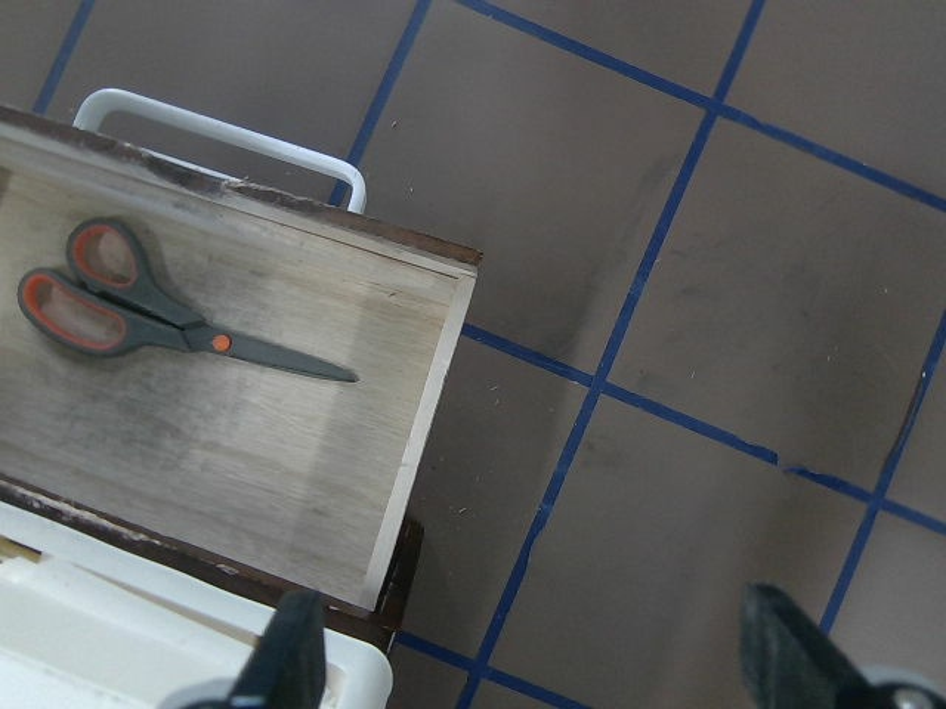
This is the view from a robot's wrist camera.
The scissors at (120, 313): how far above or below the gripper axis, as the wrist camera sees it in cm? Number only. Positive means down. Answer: -5.7
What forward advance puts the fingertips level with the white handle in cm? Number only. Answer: 24.1
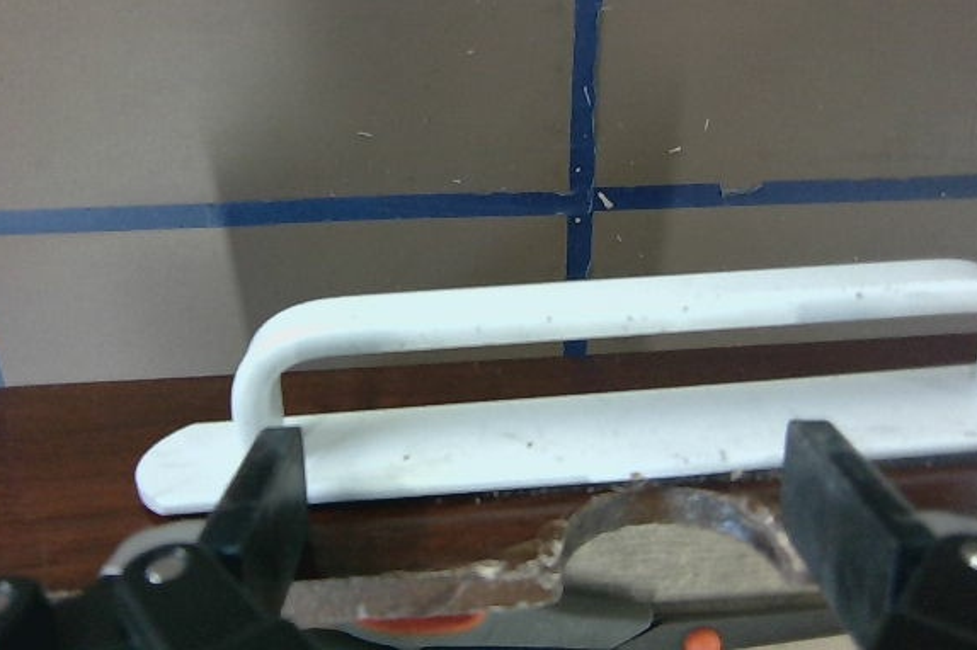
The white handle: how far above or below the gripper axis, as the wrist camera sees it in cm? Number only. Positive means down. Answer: -1.7
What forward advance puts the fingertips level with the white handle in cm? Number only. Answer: 2.8
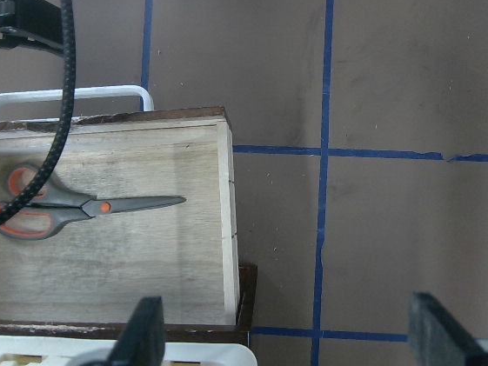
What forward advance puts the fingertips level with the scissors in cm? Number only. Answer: 25.4
